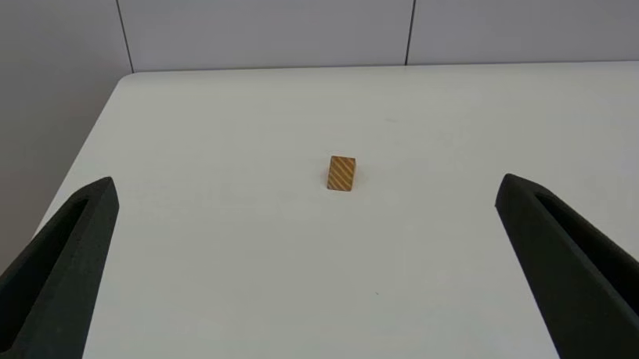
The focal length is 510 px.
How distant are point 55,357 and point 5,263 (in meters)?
1.114

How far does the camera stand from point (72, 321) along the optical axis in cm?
8.4

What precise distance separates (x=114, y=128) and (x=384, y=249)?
1.194 feet

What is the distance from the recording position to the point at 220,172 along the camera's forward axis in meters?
0.539

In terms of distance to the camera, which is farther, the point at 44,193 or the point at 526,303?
the point at 44,193

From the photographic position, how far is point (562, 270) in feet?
0.330

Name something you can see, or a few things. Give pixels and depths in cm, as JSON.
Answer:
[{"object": "wedge", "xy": [342, 172], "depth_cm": 51.9}]

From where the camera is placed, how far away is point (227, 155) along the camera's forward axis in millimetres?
564

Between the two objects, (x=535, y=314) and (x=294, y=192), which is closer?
(x=535, y=314)

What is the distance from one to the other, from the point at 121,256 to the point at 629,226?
469 millimetres

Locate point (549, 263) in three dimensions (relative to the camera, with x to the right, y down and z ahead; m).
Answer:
(0.046, 0.017, 0.105)

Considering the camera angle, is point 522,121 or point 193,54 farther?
point 193,54

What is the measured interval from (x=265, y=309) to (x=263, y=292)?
0.060 feet

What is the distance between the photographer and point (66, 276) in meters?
0.082

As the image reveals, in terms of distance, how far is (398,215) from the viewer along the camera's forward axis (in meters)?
0.492

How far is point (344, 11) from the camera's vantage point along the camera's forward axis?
71.3 cm

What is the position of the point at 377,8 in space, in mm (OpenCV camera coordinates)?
(77, -233, 714)

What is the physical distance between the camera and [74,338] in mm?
84
